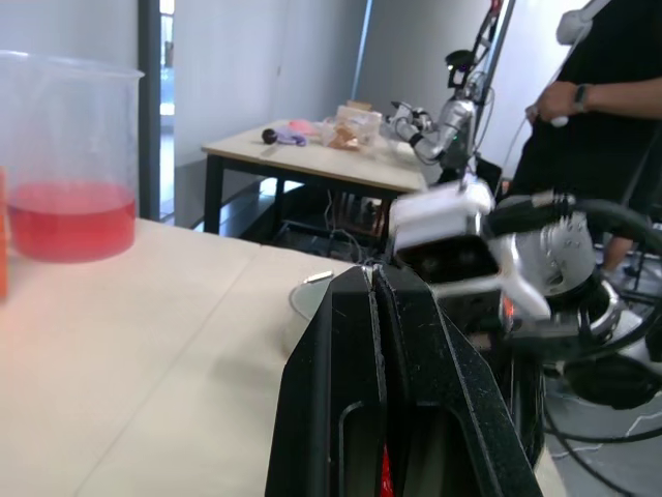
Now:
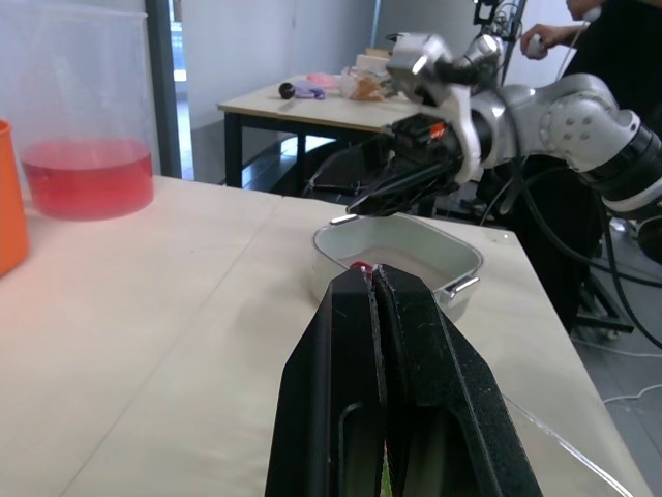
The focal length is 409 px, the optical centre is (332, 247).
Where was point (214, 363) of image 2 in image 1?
[188, 417]
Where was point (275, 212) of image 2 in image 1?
[253, 261]
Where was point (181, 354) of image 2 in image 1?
[156, 407]
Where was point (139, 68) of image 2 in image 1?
[131, 120]
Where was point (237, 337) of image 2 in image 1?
[211, 389]
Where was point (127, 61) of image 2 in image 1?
[121, 114]
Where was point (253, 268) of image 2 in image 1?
[230, 319]
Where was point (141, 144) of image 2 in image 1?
[127, 190]
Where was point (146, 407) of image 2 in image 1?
[118, 462]
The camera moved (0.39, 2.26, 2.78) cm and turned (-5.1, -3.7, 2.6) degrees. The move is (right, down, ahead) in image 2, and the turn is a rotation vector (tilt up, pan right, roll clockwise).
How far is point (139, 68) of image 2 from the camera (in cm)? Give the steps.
In image 1: (131, 120)
Lens distortion: small
Without the rotation = (131, 120) rotated by (5.1, 3.7, -2.6) degrees = (151, 92)
Shift in y = 92 - 68 = 24 px
Pixels from centre = 92 - 247 = -155 px
Depth = (focal length × move down - pixels from centre × move ahead) / shift = (409 × 2.26 - (-155) × 2.78) / 24 = (924.34 - (-430.9)) / 24 = 1355.24 / 24 = 56.5 cm
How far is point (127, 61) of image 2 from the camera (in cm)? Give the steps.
In image 1: (121, 114)
Lens distortion: small
Without the rotation = (121, 114) rotated by (5.1, 3.7, -2.6) degrees = (141, 87)
Shift in y = 87 - 61 = 26 px
Pixels from centre = 87 - 247 = -160 px
Depth = (focal length × move down - pixels from centre × move ahead) / shift = (409 × 2.26 - (-160) × 2.78) / 26 = (924.34 - (-444.8)) / 26 = 1369.14 / 26 = 52.7 cm
